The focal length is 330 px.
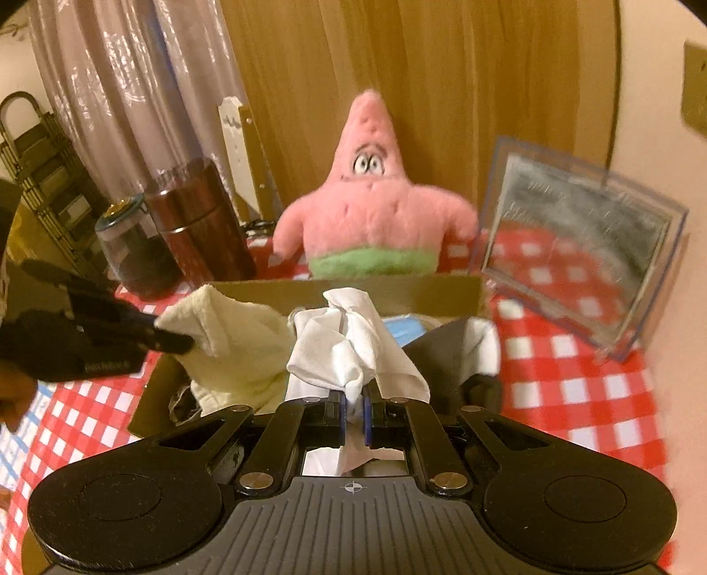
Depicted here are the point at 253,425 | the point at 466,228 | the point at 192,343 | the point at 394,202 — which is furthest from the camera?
the point at 466,228

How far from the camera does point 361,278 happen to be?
34.3 centimetres

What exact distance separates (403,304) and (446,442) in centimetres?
29.0

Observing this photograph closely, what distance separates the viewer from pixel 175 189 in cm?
34.1

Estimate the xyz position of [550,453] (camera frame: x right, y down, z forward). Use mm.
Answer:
(46, 34, 62)

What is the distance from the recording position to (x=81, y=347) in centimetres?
12.7

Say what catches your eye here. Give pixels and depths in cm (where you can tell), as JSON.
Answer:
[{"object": "towel", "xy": [239, 341], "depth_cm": 23.7}, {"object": "red checked tablecloth", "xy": [575, 389], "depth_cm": 26.9}, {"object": "pink star plush", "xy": [376, 212], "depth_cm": 32.1}, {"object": "framed mirror", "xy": [579, 247]}, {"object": "box", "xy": [398, 289], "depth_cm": 34.6}, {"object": "white cloth", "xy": [349, 341], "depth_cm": 14.5}]

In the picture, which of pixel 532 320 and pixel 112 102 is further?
pixel 112 102

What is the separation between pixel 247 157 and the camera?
0.88 metres

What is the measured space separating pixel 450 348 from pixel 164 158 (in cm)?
170.3

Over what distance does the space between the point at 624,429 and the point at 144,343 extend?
0.41 meters

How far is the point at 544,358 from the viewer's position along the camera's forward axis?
0.30 meters

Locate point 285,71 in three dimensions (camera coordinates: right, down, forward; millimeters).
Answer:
(-88, -302, 342)

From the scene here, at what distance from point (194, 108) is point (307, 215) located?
50.52 inches

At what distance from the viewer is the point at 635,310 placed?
23.9cm

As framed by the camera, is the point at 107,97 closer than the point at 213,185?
No

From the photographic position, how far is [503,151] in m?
0.30

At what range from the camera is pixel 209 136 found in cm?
125.9
